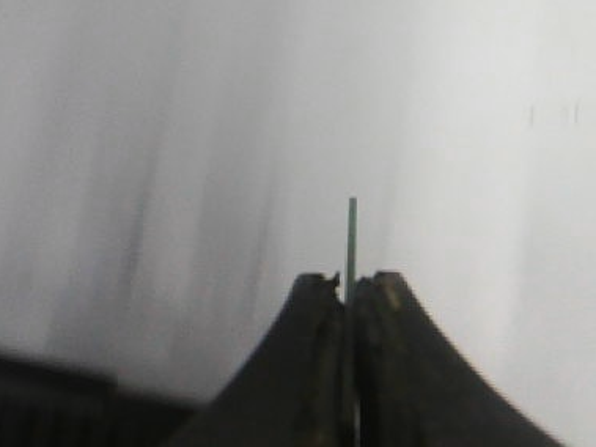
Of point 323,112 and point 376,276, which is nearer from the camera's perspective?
point 376,276

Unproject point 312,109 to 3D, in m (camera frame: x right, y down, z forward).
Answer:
(0.006, -0.045, 0.305)

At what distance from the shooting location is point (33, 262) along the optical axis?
0.31 meters

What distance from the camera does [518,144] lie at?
0.954 ft

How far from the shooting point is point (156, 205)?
1.013ft

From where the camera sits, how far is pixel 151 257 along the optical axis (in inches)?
12.06

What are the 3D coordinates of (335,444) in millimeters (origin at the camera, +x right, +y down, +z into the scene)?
(4, 24, 88)

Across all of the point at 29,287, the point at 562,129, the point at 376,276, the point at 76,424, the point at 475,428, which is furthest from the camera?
the point at 29,287

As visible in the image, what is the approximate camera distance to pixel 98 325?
1.003 ft

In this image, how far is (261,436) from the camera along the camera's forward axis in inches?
3.01

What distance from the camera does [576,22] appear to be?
29.3 centimetres

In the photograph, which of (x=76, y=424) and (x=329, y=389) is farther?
(x=76, y=424)

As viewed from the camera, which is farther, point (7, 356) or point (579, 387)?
point (7, 356)

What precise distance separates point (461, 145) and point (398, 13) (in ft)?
0.20

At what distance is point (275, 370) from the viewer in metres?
0.09

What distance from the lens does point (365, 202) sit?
0.974 feet

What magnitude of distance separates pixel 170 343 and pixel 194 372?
1.4 cm

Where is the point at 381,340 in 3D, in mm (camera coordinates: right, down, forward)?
(11, 15, 100)

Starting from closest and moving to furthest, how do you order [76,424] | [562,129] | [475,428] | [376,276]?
[475,428]
[376,276]
[76,424]
[562,129]

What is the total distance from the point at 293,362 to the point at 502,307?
0.670 feet

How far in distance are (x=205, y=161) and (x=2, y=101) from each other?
9.0 cm

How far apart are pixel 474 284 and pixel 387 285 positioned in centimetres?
17.5

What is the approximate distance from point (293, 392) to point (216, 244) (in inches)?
8.63
